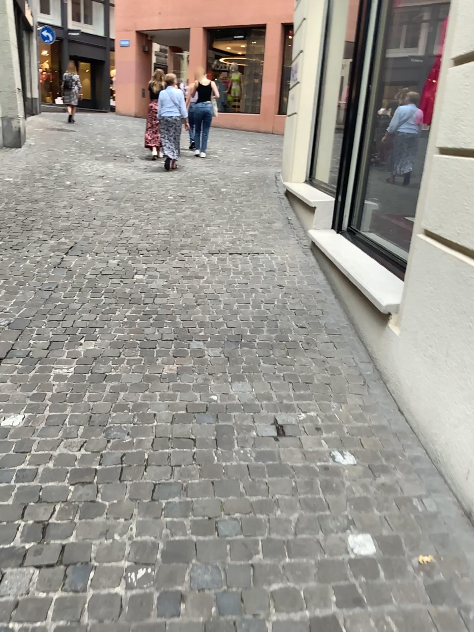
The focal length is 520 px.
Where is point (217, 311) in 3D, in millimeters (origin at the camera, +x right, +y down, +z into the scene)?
(-134, 14, 3709)

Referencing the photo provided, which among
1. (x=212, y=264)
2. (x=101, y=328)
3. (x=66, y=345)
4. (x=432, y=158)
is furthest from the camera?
(x=212, y=264)

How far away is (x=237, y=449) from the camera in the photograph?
7.43ft

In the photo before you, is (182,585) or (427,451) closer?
(182,585)

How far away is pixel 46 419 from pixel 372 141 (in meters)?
3.68

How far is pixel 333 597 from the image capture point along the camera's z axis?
157cm

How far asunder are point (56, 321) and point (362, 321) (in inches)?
80.3

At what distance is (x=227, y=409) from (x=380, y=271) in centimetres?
156

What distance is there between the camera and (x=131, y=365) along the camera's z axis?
2947 millimetres

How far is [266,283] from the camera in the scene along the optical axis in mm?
4230

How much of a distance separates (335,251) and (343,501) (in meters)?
2.56

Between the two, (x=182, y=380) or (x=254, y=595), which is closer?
(x=254, y=595)

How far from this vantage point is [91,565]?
1641mm

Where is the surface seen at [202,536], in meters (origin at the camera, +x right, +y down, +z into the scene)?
(-0.11, 0.78, 1.78)

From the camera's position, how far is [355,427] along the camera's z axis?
2477 millimetres

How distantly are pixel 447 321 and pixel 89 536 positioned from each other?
1.64 m

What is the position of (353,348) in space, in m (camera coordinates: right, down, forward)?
(0.74, 0.25, 3.31)

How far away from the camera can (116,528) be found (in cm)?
179

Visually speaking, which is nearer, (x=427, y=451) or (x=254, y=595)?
(x=254, y=595)

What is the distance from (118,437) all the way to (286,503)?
0.81m

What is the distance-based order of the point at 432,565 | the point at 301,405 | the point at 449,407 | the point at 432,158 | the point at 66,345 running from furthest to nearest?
the point at 66,345, the point at 301,405, the point at 432,158, the point at 449,407, the point at 432,565

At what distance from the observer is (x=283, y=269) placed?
15.0 ft

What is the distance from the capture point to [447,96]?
2.28 metres
